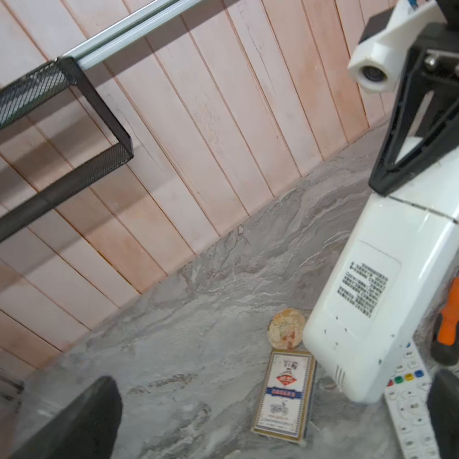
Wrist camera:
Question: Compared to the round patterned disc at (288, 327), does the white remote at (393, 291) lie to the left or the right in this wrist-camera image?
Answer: right

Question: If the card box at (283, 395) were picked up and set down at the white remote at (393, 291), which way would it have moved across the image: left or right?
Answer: right

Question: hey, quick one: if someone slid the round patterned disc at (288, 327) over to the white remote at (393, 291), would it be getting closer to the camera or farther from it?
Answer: closer

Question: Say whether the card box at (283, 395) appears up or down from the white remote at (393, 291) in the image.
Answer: down

